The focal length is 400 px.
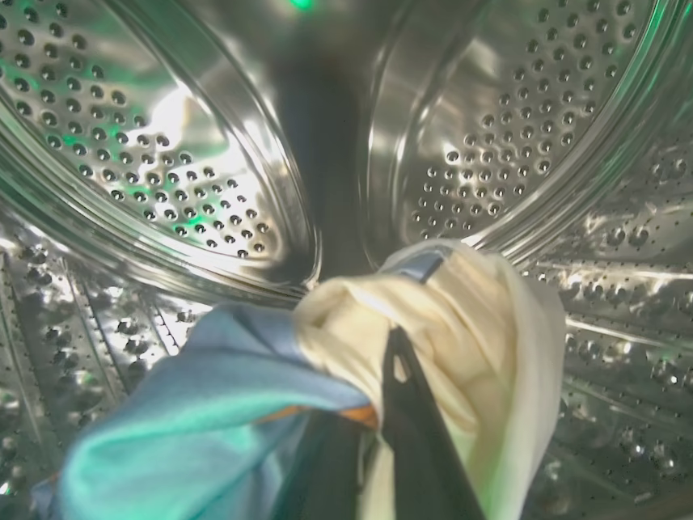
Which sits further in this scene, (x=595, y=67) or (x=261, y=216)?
(x=261, y=216)

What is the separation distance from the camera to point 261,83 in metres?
0.265

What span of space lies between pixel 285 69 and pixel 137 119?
0.377 ft

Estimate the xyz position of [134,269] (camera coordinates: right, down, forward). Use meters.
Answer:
(-0.168, 0.008, 0.331)

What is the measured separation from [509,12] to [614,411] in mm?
252

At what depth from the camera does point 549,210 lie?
0.980 ft

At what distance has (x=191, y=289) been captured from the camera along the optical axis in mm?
349

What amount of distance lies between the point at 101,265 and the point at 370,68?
0.245m

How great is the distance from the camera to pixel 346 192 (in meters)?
0.315

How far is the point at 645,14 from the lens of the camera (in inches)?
8.72

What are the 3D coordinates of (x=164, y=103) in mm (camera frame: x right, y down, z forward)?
(-125, -108, 284)

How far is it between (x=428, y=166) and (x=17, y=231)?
29.3 cm

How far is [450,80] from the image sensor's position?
0.268 m

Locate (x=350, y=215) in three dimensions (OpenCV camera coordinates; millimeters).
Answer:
(4, -36, 327)

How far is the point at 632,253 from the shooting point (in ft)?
0.776

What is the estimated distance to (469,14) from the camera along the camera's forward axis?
0.237 metres

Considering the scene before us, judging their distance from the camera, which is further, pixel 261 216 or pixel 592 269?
pixel 261 216

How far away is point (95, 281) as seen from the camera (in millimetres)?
307

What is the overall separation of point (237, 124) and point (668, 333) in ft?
1.004

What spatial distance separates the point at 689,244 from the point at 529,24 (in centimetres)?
16.8
